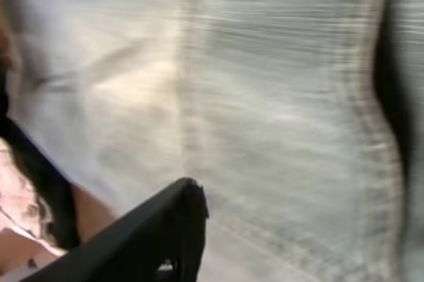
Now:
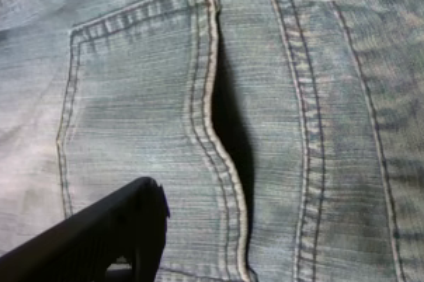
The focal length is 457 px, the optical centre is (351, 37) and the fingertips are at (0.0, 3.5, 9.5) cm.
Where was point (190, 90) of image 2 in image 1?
[338, 31]
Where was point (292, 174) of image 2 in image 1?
out of view
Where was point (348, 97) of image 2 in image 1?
out of view
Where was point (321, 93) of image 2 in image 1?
out of view
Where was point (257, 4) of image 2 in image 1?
out of view
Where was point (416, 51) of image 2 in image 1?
out of view
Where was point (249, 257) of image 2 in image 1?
[403, 256]
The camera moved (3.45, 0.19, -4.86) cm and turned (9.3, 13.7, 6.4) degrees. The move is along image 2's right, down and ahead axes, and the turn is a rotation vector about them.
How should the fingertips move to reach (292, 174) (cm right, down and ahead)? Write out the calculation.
Match in image 1: out of view, so can't triangulate
Estimated depth ≈ 18.5 cm
Right of the camera = (x − centre x) × depth / focal length = (292 − 351) × 18.5 / 457 = -2.4 cm
Down from the camera = (y − centre y) × depth / focal length = (174 − 37) × 18.5 / 457 = 5.5 cm
From the fingertips = (right, down, depth) − fingertips = (-2.4, 5.5, 18.5) − (0.0, 3.5, 9.5) = (-2.4, 2.0, 9.0) cm
Between the fingers? no
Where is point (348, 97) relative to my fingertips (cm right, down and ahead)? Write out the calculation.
Match in image 1: out of view, so can't triangulate
Estimated depth ≈ 17.0 cm
Right of the camera = (x − centre x) × depth / focal length = (348 − 351) × 17.0 / 457 = -0.1 cm
Down from the camera = (y − centre y) × depth / focal length = (97 − 37) × 17.0 / 457 = 2.2 cm
From the fingertips = (right, down, depth) − fingertips = (-0.1, 2.2, 17.0) − (0.0, 3.5, 9.5) = (-0.1, -1.3, 7.5) cm
Between the fingers? no
